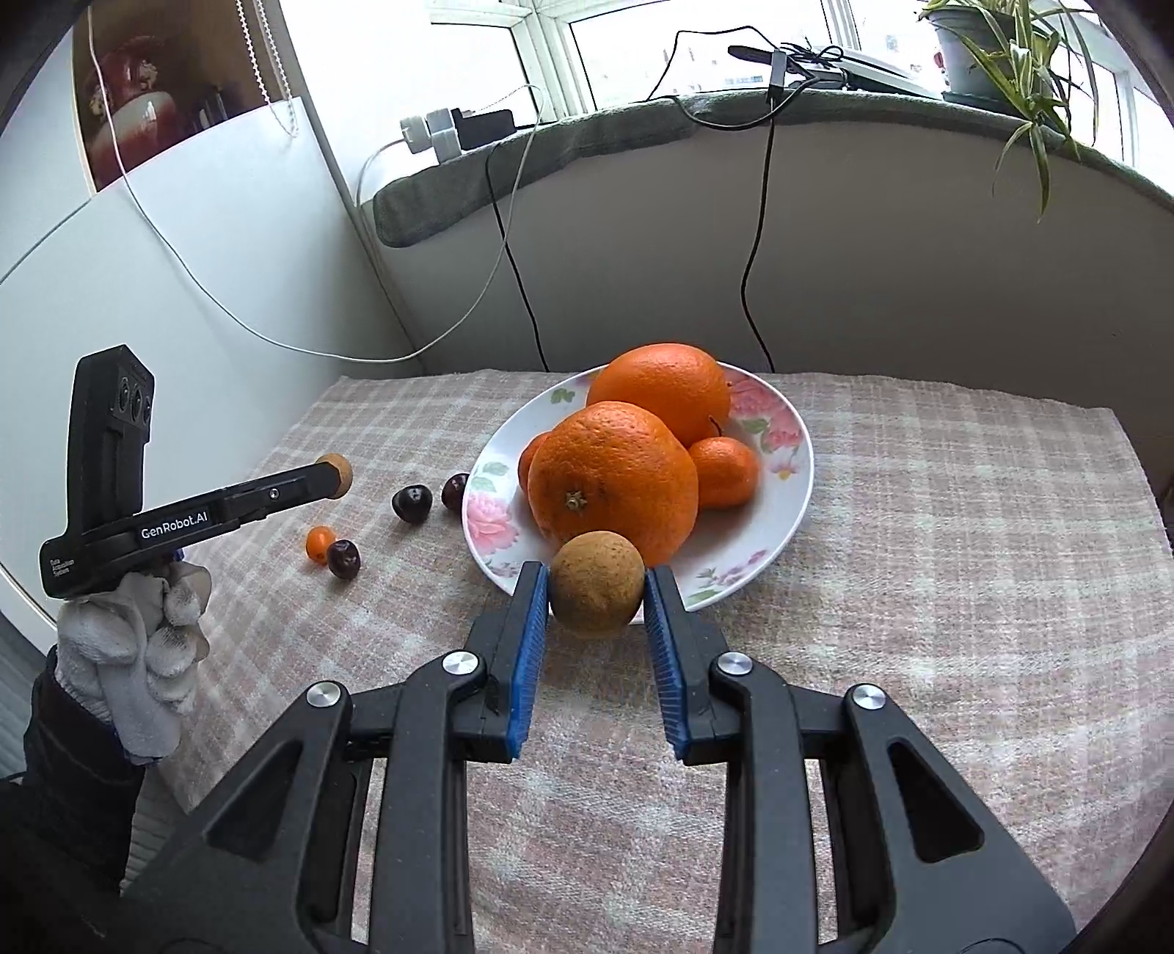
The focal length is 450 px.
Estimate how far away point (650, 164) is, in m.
0.328
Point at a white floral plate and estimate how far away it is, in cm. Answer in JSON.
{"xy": [727, 548], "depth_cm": 18.7}
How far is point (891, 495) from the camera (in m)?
0.199
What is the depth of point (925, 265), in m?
0.282
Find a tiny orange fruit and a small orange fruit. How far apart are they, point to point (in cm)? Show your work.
Tiny orange fruit: pixel (320, 538), depth ≈ 27.5 cm
Small orange fruit: pixel (727, 465), depth ≈ 19.5 cm
Gap in the image plane ≈ 25.7 cm
Depth gap = 27.5 − 19.5 = 8.0 cm
Straight-line distance = √(gap in the image plane² + depth gap²) = √(25.7² + 8.0²) = 26.9 cm
